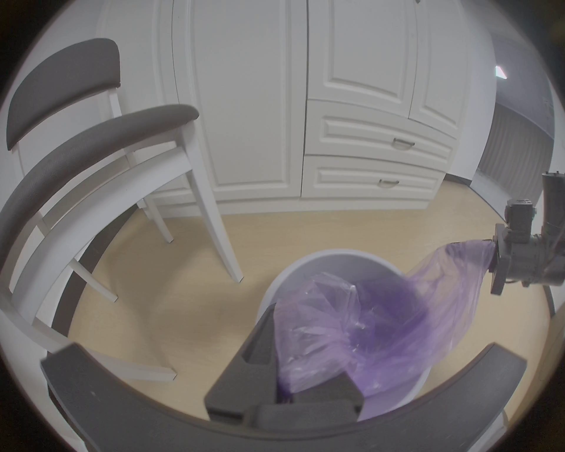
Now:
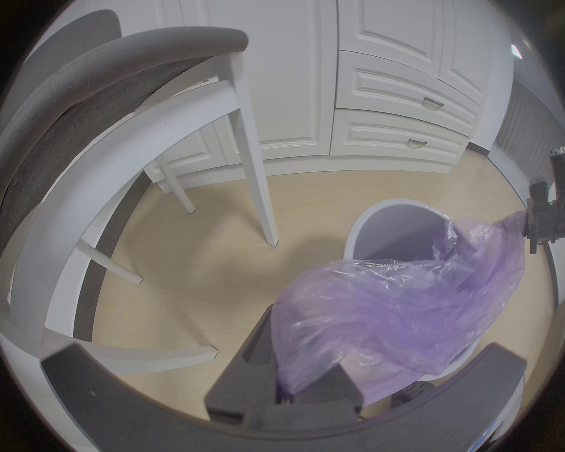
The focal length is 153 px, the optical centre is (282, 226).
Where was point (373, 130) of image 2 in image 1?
[343, 173]
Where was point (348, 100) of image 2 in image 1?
[316, 146]
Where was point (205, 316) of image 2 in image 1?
[169, 340]
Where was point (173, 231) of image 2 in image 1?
[151, 257]
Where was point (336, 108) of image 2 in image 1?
[305, 154]
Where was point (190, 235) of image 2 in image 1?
[165, 264]
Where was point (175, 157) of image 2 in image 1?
[160, 188]
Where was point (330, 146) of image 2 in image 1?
[300, 188]
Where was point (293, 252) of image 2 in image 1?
[255, 289]
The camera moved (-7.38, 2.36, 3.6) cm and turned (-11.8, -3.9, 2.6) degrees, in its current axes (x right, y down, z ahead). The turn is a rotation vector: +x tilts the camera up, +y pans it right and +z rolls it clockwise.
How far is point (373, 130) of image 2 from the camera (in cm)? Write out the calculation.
In image 1: (343, 173)
Lens distortion: too large to triangulate
Depth by eye ≈ 45.0 cm
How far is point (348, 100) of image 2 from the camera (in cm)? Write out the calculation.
In image 1: (316, 146)
Lens distortion: too large to triangulate
Depth by eye ≈ 36.9 cm
